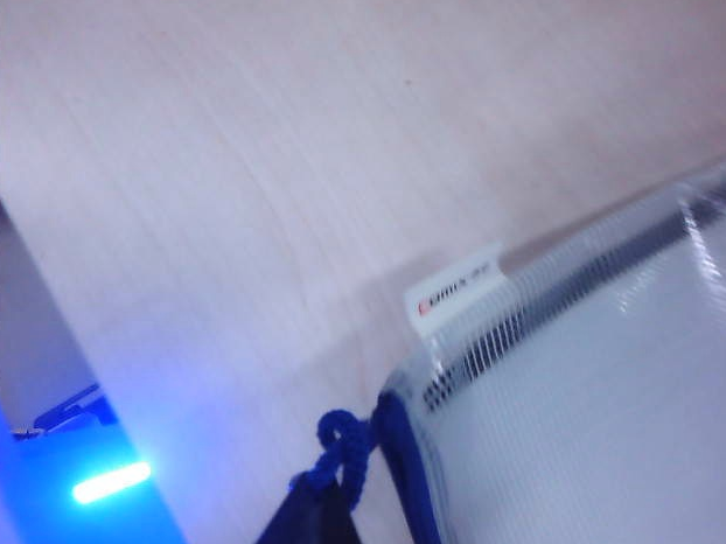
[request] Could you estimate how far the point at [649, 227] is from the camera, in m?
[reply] 0.210 metres or so.
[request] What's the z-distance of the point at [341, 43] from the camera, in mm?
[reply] Estimated at 235 millimetres.
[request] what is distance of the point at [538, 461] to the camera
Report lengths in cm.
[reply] The depth is 20.9 centimetres.
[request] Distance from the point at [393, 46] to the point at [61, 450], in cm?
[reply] About 23.2 centimetres.
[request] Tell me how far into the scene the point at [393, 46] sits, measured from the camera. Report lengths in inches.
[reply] I'd say 9.1 inches.
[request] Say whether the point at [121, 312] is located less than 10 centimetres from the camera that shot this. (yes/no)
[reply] No.
